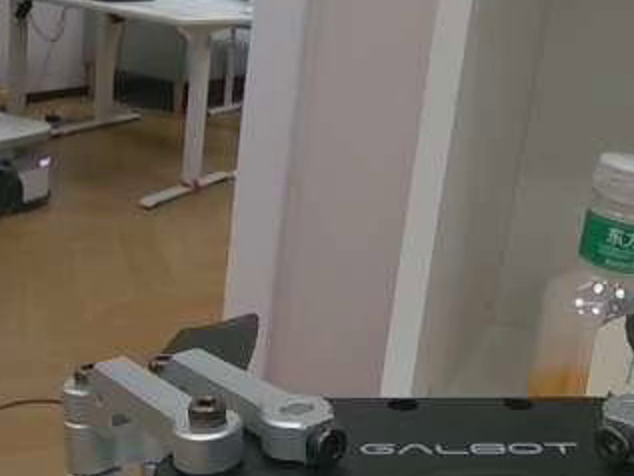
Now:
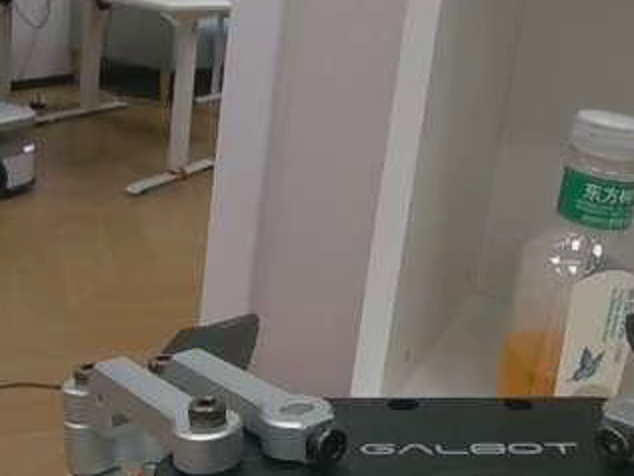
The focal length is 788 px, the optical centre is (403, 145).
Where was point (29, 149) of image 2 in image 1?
[44, 162]
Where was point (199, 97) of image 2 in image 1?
[212, 108]
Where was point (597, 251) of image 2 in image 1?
[619, 294]
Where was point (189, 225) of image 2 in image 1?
[202, 238]
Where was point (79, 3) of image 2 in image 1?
[93, 16]
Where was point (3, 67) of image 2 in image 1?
[18, 80]
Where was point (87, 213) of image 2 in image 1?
[101, 226]
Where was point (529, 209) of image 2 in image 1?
[547, 239]
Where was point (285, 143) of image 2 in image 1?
[303, 171]
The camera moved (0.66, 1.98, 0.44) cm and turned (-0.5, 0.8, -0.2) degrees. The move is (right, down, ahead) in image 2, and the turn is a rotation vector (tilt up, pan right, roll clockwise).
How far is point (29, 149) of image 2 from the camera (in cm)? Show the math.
Same point in image 1: (44, 162)
Lens distortion: small
Corrected for the turn = (44, 162) rotated by (0.5, -0.8, 0.2) degrees = (31, 154)
Shift in y = 154 - 149 = 5 px, too small to triangulate
Depth by eye ≈ 280.0 cm
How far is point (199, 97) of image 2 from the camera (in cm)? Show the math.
Same point in image 1: (212, 108)
Lens distortion: small
Corrected for the turn = (212, 108) rotated by (0.5, -0.8, 0.2) degrees = (200, 100)
Shift in y = 100 - 97 = 3 px, too small to triangulate
Depth by eye ≈ 439.6 cm
